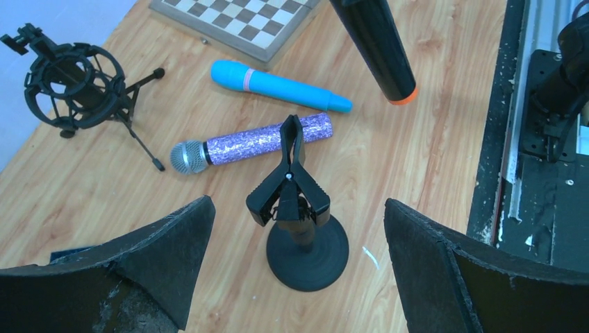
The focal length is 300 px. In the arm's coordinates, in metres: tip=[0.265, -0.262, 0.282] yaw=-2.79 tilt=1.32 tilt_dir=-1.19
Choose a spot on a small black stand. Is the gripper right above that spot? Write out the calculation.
Small black stand: pixel (306, 251)
Going straight down, the gripper lands at: (304, 223)
Gap right in the image ≈ -0.017 m
Gap up in the image ≈ 0.018 m, ignoring height (the point only appears below the landing spot because of the viewpoint)
Image right, in the arm's axes = (cos(yaw), sin(yaw)) = (cos(-2.79), sin(-2.79)) = (-0.939, -0.344)
Image up, in the arm's axes = (-sin(yaw), cos(yaw)) = (0.344, -0.939)
Move = gap right · image right + gap up · image up = -0.017 · (-0.939, -0.344) + 0.018 · (0.344, -0.939) = (0.022, -0.011) m
New position = tip + move = (0.265, -0.262) + (0.022, -0.011) = (0.287, -0.273) m
Length of the move = √(0.022² + (-0.011)²) = 0.025 m
Lined up (within 0.02 m)? 0.025 ≥ 0.02, so no
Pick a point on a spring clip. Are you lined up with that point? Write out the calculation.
Spring clip: pixel (287, 182)
Going straight down, the gripper lands at: (304, 223)
Gap right in the image ≈ -0.010 m
Gap up in the image ≈ 0.026 m
Image right, in the arm's axes = (cos(yaw), sin(yaw)) = (cos(-2.79), sin(-2.79)) = (-0.939, -0.344)
Image up, in the arm's axes = (-sin(yaw), cos(yaw)) = (0.344, -0.939)
Move = gap right · image right + gap up · image up = -0.010 · (-0.939, -0.344) + 0.026 · (0.344, -0.939) = (0.018, -0.021) m
New position = tip + move = (0.265, -0.262) + (0.018, -0.021) = (0.283, -0.283) m
Length of the move = √(0.018² + (-0.021)²) = 0.028 m
Lined up (within 0.02 m)? 0.028 ≥ 0.02, so no
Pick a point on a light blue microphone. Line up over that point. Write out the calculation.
Light blue microphone: pixel (278, 82)
Going straight down, the gripper lands at: (304, 223)
Gap right in the image ≈ -0.060 m
Gap up in the image ≈ 0.275 m
Image right, in the arm's axes = (cos(yaw), sin(yaw)) = (cos(-2.79), sin(-2.79)) = (-0.939, -0.344)
Image up, in the arm's axes = (-sin(yaw), cos(yaw)) = (0.344, -0.939)
Move = gap right · image right + gap up · image up = -0.060 · (-0.939, -0.344) + 0.275 · (0.344, -0.939) = (0.151, -0.238) m
New position = tip + move = (0.265, -0.262) + (0.151, -0.238) = (0.416, -0.500) m
Length of the move = √(0.151² + (-0.238)²) = 0.282 m
Lined up before moving (within 0.02 m)? 0.282 ≥ 0.02, so no
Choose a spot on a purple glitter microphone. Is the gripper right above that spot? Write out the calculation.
Purple glitter microphone: pixel (260, 143)
Going straight down, the gripper lands at: (304, 223)
Gap right in the image ≈ -0.082 m
Gap up in the image ≈ 0.169 m
Image right, in the arm's axes = (cos(yaw), sin(yaw)) = (cos(-2.79), sin(-2.79)) = (-0.939, -0.344)
Image up, in the arm's axes = (-sin(yaw), cos(yaw)) = (0.344, -0.939)
Move = gap right · image right + gap up · image up = -0.082 · (-0.939, -0.344) + 0.169 · (0.344, -0.939) = (0.135, -0.130) m
New position = tip + move = (0.265, -0.262) + (0.135, -0.130) = (0.400, -0.392) m
Length of the move = √(0.135² + (-0.130)²) = 0.187 m
Lined up (within 0.02 m)? 0.187 ≥ 0.02, so no
